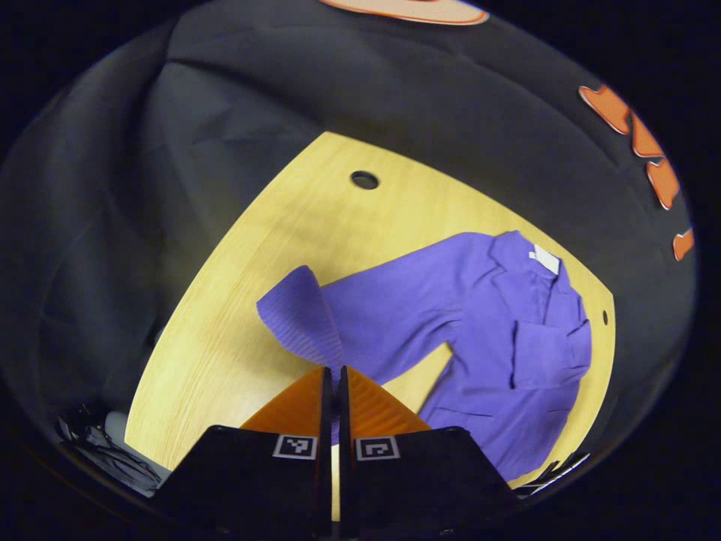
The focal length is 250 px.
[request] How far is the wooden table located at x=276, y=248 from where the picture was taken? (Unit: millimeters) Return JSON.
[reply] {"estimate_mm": 312}
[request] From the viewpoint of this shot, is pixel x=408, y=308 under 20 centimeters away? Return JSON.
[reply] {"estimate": false}
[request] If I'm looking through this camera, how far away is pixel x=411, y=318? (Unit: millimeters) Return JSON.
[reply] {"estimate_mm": 311}
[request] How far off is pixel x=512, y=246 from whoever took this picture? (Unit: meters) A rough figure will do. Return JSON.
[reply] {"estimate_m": 0.42}
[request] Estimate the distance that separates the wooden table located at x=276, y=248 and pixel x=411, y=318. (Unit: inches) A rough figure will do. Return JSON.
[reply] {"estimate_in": 8}
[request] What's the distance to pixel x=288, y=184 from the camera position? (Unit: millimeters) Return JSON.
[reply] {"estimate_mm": 373}
